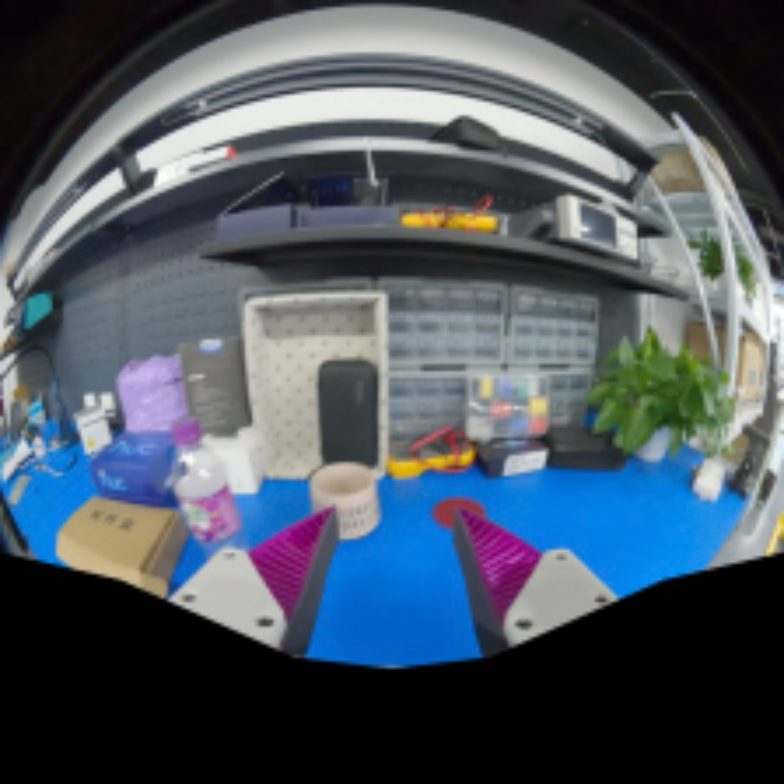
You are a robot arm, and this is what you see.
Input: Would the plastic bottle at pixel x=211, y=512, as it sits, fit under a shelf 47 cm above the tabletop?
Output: Yes
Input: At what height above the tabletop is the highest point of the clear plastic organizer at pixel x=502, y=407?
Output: Its top is 17.4 cm up.
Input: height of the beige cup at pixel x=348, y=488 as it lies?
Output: It's 8.8 cm tall.
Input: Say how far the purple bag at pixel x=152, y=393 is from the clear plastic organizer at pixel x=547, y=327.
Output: Roughly 90.2 cm in a straight line.
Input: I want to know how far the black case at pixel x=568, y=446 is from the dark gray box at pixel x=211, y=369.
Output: 74.2 cm or so.
